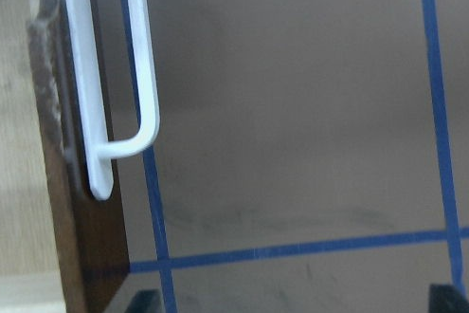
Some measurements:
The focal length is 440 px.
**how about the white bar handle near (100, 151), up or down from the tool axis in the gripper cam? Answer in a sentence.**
Nudge it up.

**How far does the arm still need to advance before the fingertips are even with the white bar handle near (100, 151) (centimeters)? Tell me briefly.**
6.2cm along the approach axis.

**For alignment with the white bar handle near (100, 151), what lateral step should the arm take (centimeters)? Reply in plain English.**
9.1cm left to line up with the white bar handle near (100, 151).

